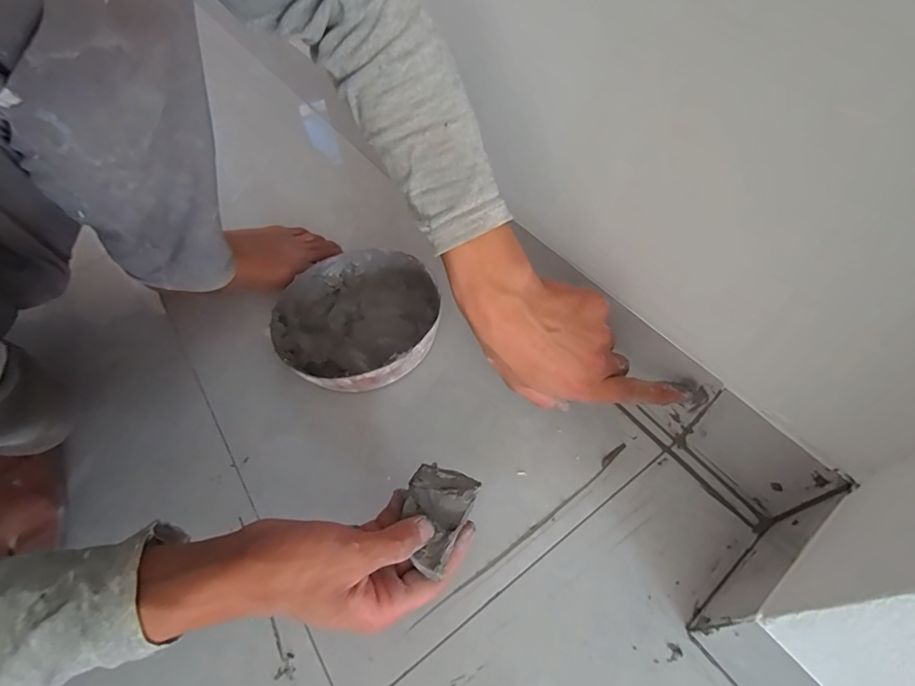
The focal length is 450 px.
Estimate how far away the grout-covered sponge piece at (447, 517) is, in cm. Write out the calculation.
Edge pixels: (462, 472), (419, 572)
Actual span: about 7.6 cm
Apparent span = sqrt((462 - 419)^2 + (572 - 472)^2) = 109 px
Distance from the camera = focal length * actual span / apparent span = 450 * 7.6 / 109 = 31.4 cm
